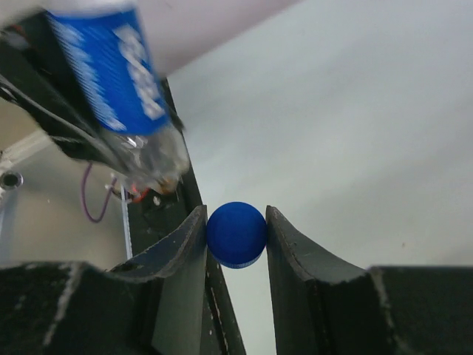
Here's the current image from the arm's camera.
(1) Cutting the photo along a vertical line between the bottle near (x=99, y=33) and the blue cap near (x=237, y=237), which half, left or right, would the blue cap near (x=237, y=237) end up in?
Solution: right
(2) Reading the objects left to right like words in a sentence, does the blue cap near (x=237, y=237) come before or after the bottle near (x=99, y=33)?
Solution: after
